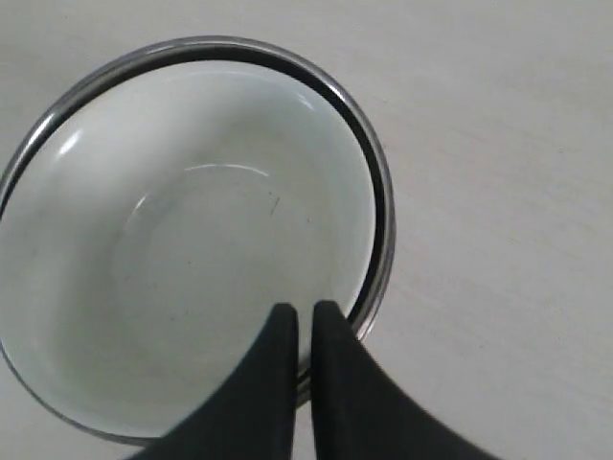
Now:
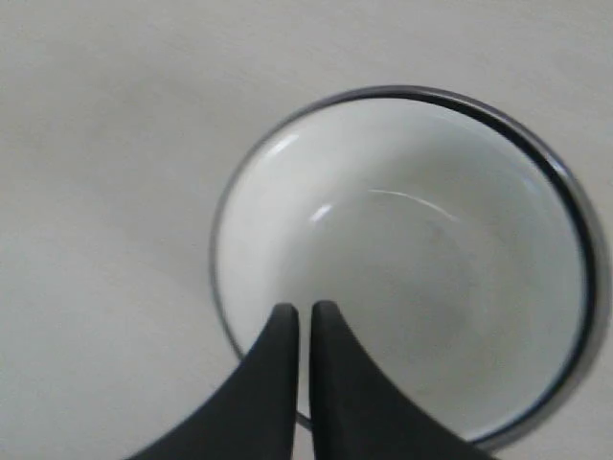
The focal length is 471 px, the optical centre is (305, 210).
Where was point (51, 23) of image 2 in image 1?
out of view
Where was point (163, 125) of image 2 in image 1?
out of view
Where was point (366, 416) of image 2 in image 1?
on the gripper
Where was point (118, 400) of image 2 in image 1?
out of view
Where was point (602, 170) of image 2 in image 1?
[447, 115]
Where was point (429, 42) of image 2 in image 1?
out of view
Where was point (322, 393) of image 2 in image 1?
on the gripper
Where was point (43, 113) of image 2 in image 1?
out of view
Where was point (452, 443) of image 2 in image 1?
on the gripper
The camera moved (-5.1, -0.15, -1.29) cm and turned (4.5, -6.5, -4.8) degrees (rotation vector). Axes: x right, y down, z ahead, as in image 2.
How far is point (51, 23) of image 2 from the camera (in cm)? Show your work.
In image 1: out of view, so can't triangulate
Depth ~ 38.9 cm
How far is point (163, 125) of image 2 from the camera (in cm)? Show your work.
In image 1: out of view, so can't triangulate
Depth ~ 31.8 cm
